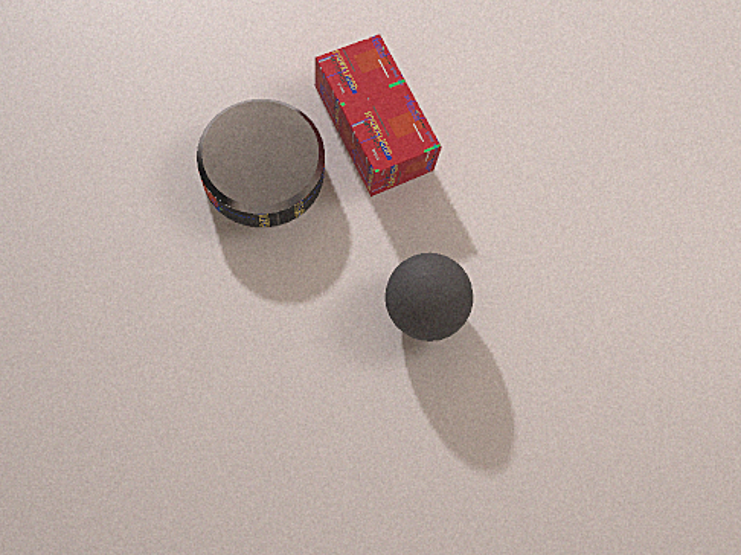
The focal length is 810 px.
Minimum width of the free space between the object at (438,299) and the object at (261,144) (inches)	3.0
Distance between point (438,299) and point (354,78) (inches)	6.7
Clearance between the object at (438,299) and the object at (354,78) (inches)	2.3
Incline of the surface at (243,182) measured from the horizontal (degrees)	0
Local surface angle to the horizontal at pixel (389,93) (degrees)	0
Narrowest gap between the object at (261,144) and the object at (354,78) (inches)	0.7
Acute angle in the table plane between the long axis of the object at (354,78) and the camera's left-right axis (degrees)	64
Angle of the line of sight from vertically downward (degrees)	17
